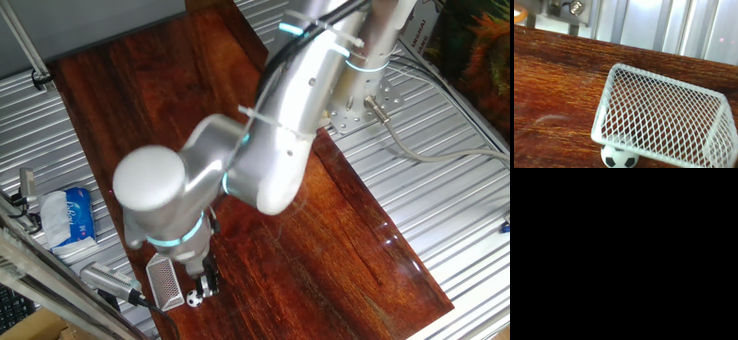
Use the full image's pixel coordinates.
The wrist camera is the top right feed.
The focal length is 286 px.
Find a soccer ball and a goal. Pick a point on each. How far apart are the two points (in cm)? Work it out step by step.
Soccer ball: pixel (620, 158), depth ≈ 25.0 cm
Goal: pixel (667, 120), depth ≈ 27.4 cm
Offset in the image plane ≈ 5.6 cm
Depth offset = 27.4 - 25.0 = 2.4 cm
Total distance = √(offset in the image plane² + depth offset²) = √(5.6² + 2.4²) = 6.1 cm
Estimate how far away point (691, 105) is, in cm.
27.3
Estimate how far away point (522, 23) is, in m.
0.26
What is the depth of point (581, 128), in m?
0.28
